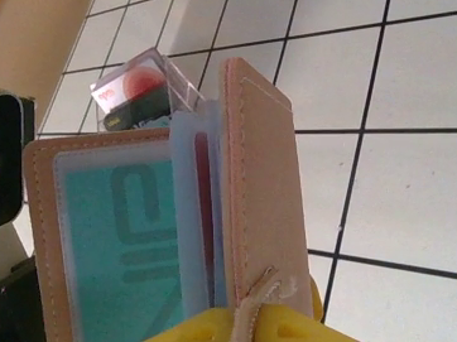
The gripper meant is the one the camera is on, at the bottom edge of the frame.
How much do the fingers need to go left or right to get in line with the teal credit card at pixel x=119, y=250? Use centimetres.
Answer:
3.1 cm left
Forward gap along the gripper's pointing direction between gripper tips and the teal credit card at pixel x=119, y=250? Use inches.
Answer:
1.4 in
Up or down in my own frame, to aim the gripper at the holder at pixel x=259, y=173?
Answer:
up
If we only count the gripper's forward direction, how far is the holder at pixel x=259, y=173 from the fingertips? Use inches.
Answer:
0.6 in
